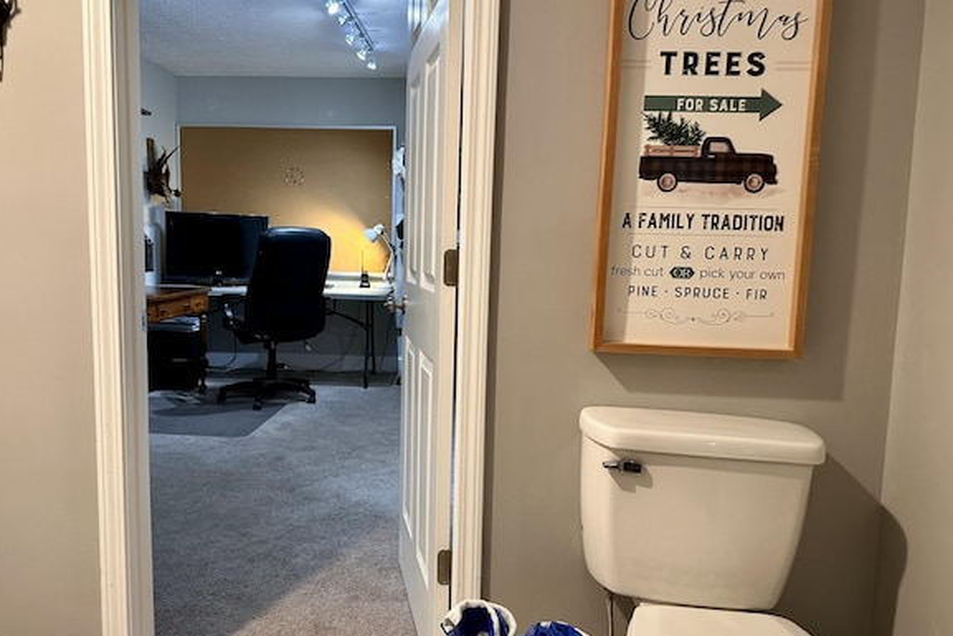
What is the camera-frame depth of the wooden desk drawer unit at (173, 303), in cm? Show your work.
Opposite edges: (146, 306), (208, 303)
Physical span across the line of sight ≈ 36.9 cm
Span in pixels = √((208 - 146)² + (306 - 303)²) = 62 px
Focal length ≈ 680 px
Distance from the camera = focal length × physical span / span in pixels = 680 × 36.9 / 62 = 404.7 cm
